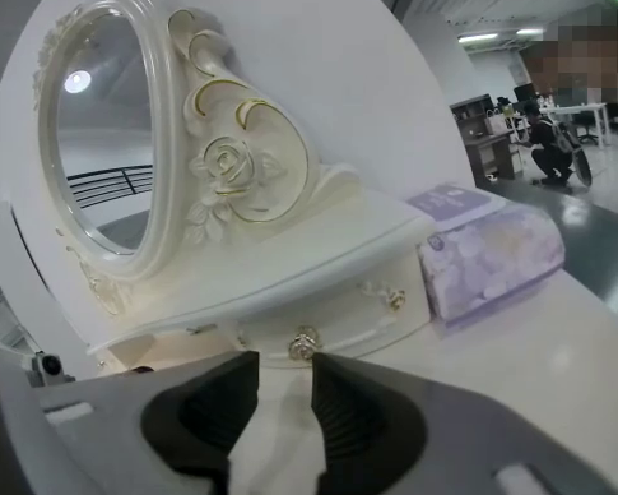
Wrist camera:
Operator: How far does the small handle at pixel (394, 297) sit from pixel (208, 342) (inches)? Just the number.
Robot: 11.6
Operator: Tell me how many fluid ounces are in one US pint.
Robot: 16 US fluid ounces
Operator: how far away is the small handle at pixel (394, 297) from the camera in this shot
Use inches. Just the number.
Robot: 4.7
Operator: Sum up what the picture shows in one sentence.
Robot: A gripper is positioned in front of an ornate white vanity piece with a mirror and drawers, next to a purple floral package.
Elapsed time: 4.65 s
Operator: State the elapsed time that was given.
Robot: The elapsed time is 4.65 s.
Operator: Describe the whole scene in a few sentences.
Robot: A white vanity piece with an oval mirror, carved rose decoration and small drawers stands on a pale surface, with a purple floral package beside it. Dark gripper fingers reach in from the bottom of the view. In the background, a person in dark clothes is crouching near some desks.
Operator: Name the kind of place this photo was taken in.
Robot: It looks like an indoor workspace or office with white walls and ceiling lights.
